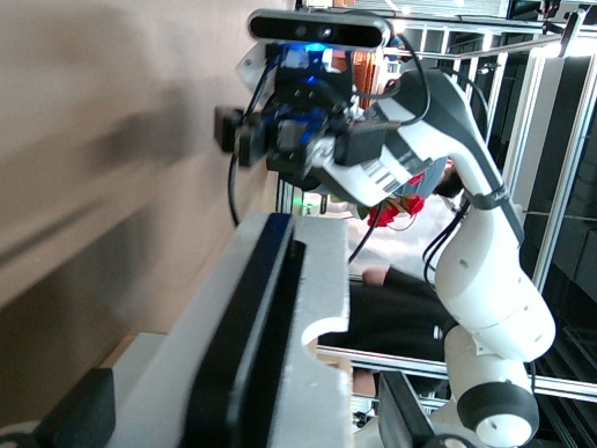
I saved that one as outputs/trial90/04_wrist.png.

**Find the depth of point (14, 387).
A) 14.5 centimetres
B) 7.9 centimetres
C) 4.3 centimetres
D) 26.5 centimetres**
D)

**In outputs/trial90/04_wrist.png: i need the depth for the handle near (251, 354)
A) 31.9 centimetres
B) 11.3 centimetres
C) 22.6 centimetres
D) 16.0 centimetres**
D)

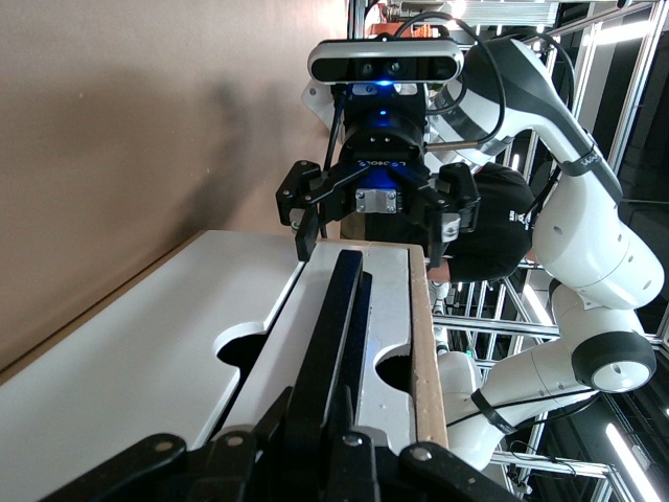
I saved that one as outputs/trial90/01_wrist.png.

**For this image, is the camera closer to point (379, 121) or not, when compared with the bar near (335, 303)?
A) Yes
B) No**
B)

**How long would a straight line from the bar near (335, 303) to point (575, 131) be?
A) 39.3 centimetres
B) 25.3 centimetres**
A)

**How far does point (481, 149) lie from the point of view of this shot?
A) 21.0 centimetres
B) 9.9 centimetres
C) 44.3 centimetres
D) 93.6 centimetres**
C)

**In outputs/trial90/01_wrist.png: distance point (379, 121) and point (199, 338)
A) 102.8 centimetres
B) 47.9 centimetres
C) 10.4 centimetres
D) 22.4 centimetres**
D)

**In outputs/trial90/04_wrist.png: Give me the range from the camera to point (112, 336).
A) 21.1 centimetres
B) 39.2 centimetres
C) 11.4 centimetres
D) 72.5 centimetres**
B)

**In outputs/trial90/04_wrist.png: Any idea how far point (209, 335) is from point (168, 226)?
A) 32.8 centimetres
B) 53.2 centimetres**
A)

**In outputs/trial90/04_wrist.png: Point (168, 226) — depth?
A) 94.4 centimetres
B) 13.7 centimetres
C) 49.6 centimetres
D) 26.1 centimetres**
C)

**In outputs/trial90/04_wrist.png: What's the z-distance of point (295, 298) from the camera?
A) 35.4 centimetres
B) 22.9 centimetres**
B)

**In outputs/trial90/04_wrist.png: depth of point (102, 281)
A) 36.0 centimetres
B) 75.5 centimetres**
A)

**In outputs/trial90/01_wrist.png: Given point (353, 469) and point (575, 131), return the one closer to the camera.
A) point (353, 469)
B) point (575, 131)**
A)

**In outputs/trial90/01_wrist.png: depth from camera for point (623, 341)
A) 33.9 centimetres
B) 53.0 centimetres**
B)

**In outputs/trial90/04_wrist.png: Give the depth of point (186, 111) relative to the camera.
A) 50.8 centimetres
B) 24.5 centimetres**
A)

